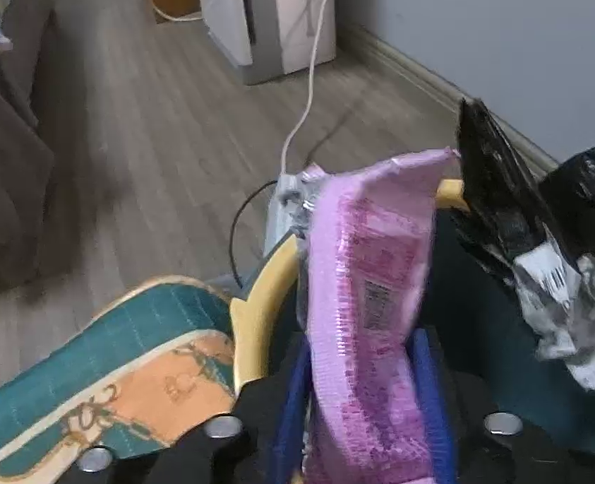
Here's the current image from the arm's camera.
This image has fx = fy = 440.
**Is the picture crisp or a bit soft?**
A bit soft and grainy

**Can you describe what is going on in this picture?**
A gripper with blue fingers is around a pink plastic package in an indoor room. Nearby are a dark surface with a yellow edge, some black plastic packaging and a green and orange patterned fabric item. Behind them is a wood-look floor with a white cable and a white object near the wall.

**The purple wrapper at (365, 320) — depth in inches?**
4.4 inches

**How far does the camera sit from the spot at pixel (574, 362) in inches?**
5.7 inches

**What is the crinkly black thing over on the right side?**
It looks like black plastic packaging with a white label on it.

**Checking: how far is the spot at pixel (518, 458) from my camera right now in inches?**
2.4 inches

